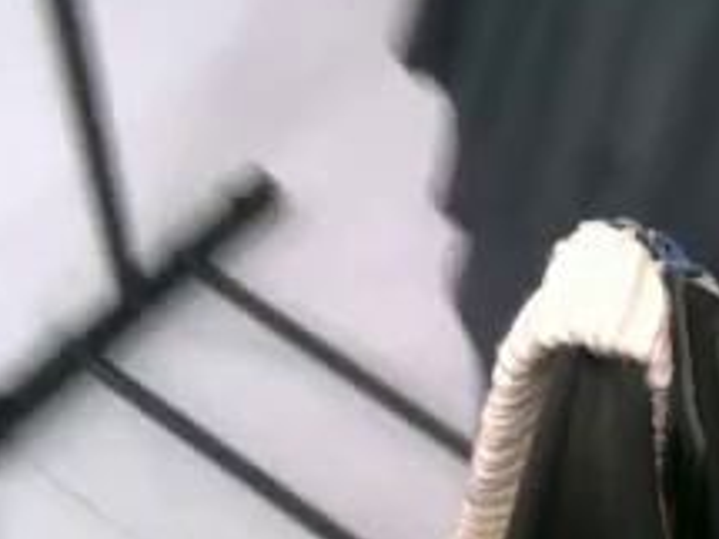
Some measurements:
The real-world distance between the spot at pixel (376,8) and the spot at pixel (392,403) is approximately 0.563 m.
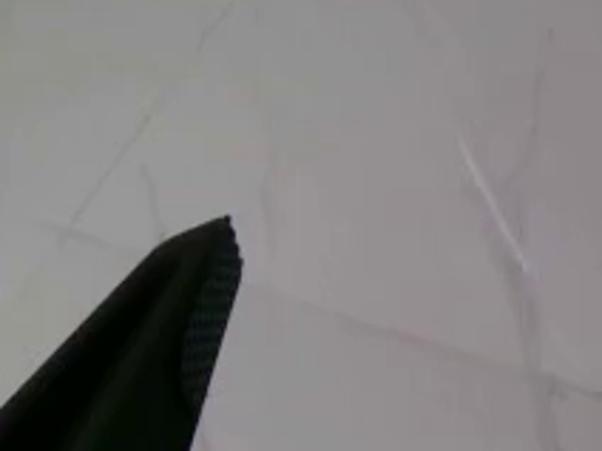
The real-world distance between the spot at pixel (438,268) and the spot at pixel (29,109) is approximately 0.718 m.
